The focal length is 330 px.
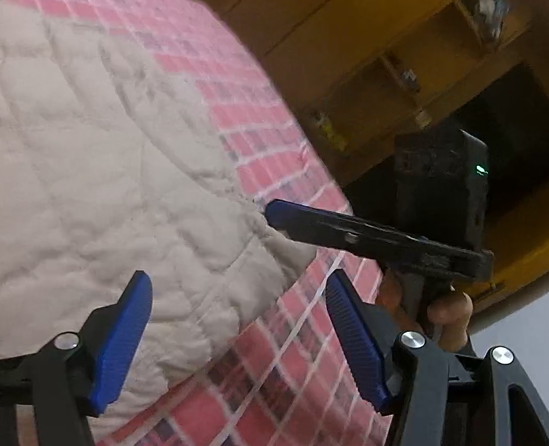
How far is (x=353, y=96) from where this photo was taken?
1.59 meters

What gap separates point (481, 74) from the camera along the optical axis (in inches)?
55.33

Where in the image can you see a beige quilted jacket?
(50, 157)

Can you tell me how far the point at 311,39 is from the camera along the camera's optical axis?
54.94 inches

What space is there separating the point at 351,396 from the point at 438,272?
0.896 ft

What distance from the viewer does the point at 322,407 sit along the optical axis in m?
0.31

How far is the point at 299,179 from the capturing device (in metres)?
0.54

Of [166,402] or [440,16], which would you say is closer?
[166,402]

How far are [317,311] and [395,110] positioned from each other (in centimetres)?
145.9

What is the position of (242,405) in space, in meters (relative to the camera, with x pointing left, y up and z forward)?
(0.021, -0.147, 0.235)

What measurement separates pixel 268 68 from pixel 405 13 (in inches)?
29.27

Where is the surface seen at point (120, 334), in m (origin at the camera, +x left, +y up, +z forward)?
(0.043, -0.033, 0.085)

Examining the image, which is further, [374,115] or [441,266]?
[374,115]

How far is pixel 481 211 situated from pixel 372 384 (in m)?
0.14

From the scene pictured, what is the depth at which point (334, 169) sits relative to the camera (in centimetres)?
190.8

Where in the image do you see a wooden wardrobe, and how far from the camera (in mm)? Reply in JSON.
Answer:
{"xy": [401, 11], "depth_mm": 1181}

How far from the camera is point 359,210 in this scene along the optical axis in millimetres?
2183

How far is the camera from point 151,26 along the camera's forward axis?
0.41 meters

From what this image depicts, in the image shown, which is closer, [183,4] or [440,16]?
[183,4]
